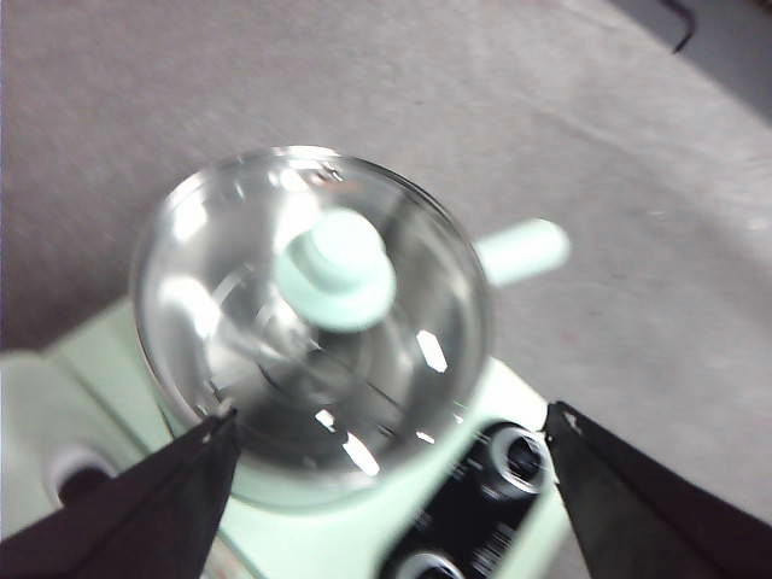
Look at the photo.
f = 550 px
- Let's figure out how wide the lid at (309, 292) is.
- 15.4 centimetres
